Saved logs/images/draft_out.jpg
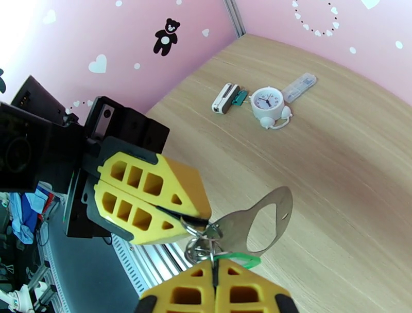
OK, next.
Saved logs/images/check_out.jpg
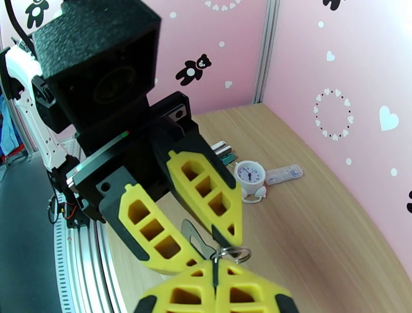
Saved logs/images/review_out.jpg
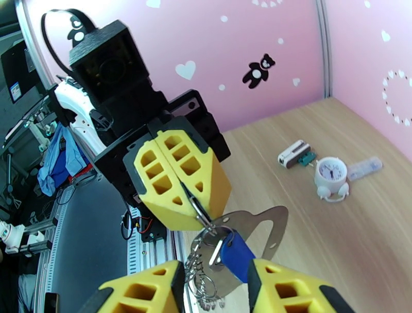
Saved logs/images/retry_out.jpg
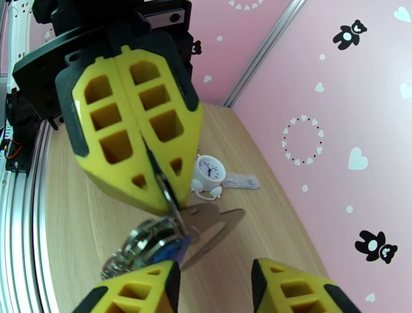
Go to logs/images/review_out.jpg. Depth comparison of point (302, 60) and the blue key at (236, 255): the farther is point (302, 60).
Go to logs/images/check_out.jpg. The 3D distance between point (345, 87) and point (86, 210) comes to 27 in.
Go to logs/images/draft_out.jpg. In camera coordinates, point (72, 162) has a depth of 5 in.
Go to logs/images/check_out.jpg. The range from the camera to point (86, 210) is 5 in.
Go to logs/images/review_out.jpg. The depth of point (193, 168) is 5 in.
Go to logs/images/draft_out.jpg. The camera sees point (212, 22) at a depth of 29 in.
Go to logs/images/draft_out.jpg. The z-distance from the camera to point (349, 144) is 17 in.
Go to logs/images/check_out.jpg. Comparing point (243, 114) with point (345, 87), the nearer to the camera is point (345, 87).
